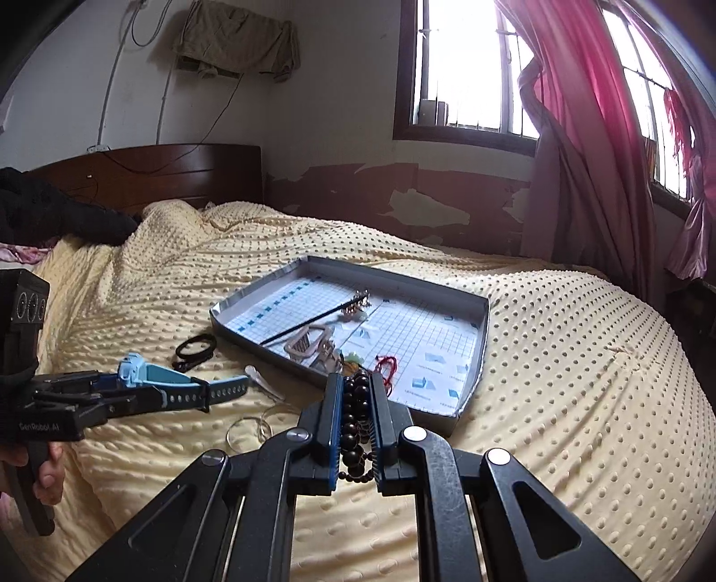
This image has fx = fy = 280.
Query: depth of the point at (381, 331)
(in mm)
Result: 373 mm
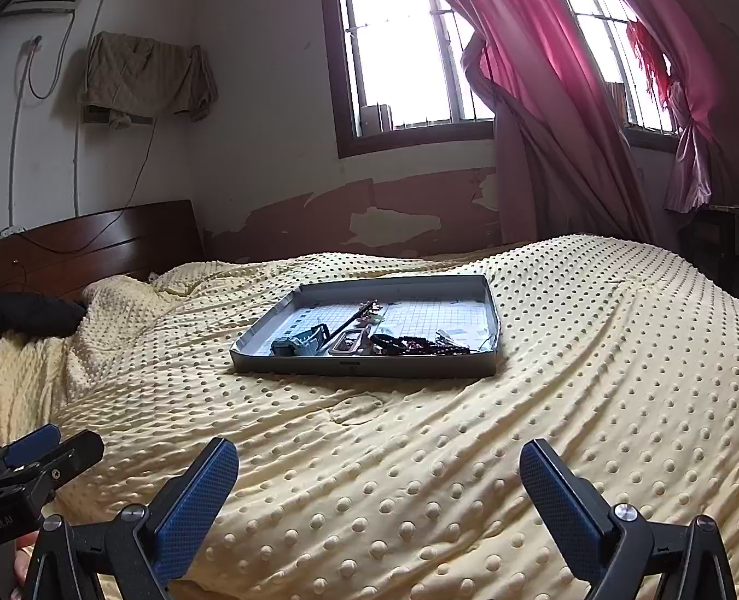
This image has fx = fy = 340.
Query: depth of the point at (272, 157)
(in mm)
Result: 1436 mm
